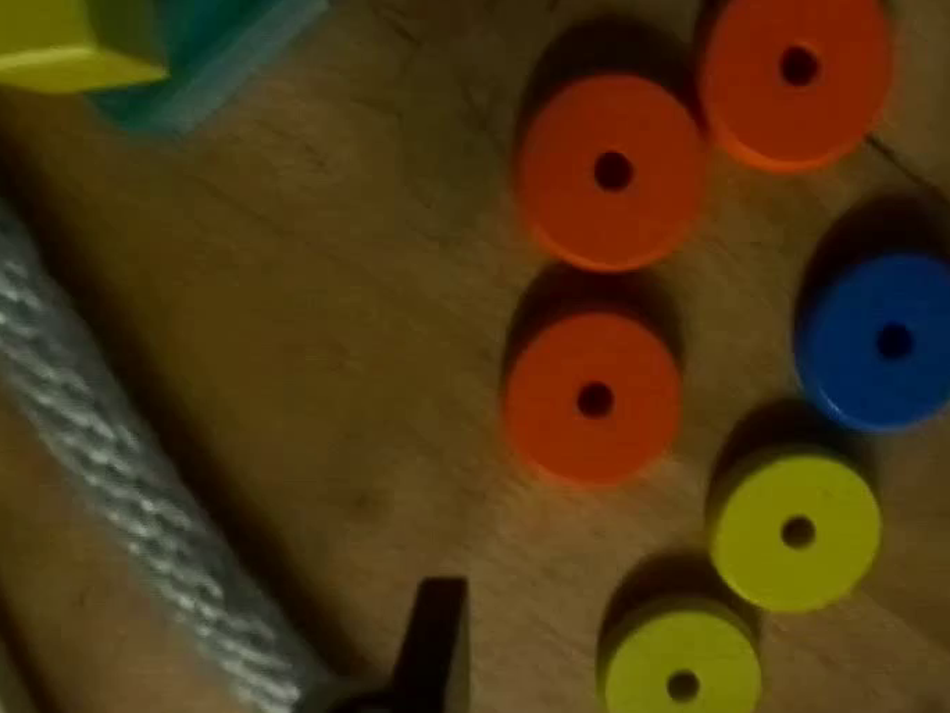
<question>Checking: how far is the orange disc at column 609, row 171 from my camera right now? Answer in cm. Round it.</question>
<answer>19cm</answer>
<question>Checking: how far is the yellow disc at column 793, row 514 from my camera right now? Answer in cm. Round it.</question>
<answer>21cm</answer>
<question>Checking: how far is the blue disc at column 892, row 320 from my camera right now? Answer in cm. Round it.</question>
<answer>20cm</answer>
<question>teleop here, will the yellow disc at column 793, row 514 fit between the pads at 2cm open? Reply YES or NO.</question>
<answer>NO</answer>
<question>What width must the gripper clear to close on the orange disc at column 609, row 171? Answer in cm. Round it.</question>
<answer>3cm</answer>
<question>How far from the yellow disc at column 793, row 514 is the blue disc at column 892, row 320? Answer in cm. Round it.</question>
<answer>4cm</answer>
